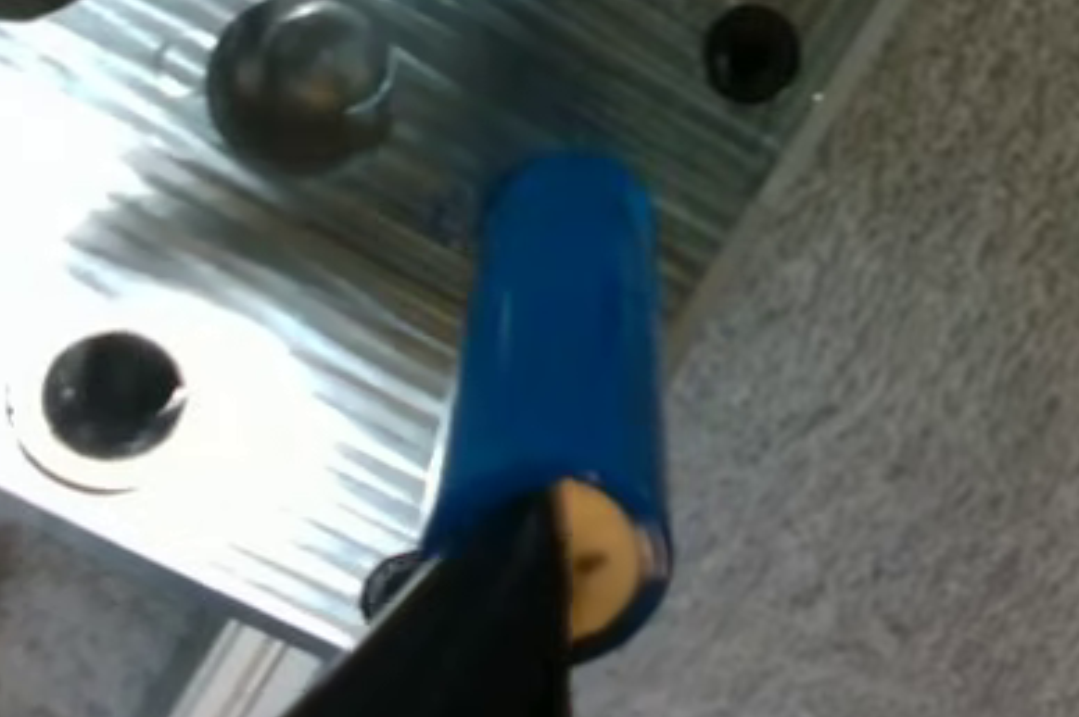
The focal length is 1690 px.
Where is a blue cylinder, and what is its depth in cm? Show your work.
Pixel: (557, 393)
Endpoints: (458, 384), (660, 422)
Size in the image = √((660 − 458)² + (422 − 384)²) = 206 px
Real size ≈ 1.7 cm
Distance from the camera = focal length × real size / size in the image = 1690 × 1.7 / 206 = 13.9 cm
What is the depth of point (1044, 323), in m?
0.25
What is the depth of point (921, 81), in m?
0.24
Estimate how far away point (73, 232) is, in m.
0.17
